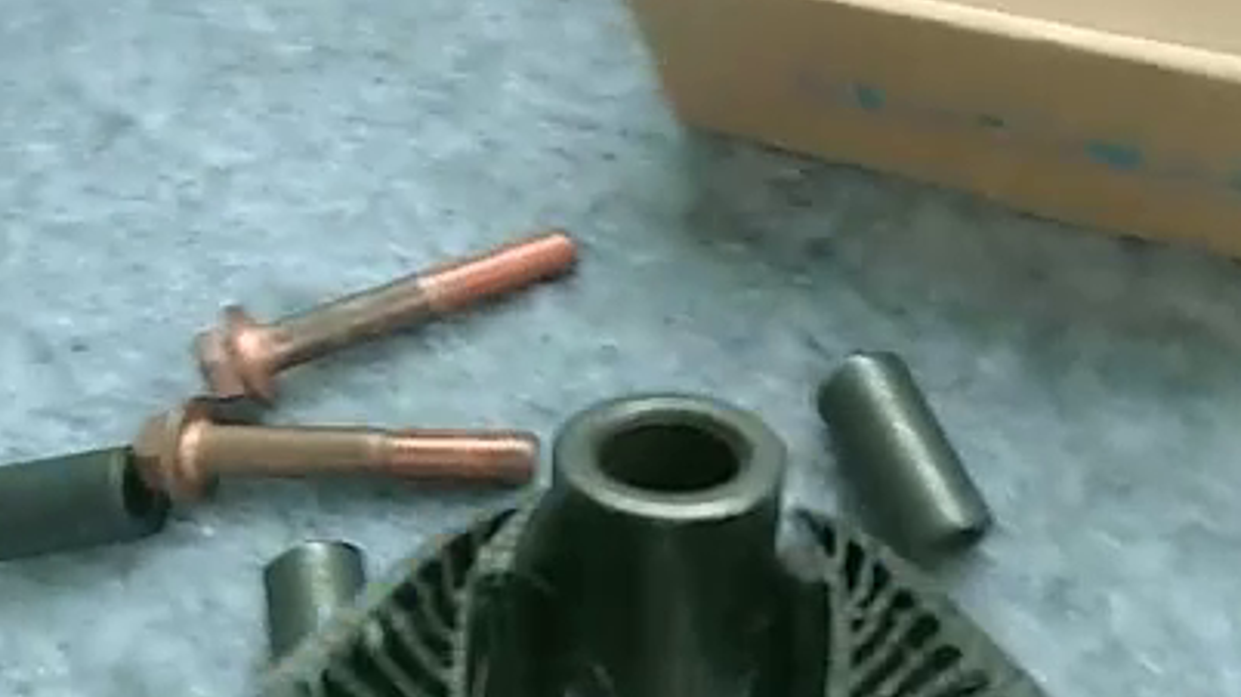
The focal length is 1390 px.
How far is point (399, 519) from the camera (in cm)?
25.5
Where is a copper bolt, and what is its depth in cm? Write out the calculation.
Position in the image: (242, 353)
Edges: (201, 364), (523, 289)
Span in pixels = √((523 − 201)² + (364 − 289)²) = 331 px
Actual span ≈ 6.1 cm
Depth = focal length × actual span / span in pixels = 1390 × 6.1 / 331 = 25.6 cm
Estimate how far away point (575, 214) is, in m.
0.283
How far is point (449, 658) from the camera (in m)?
0.104
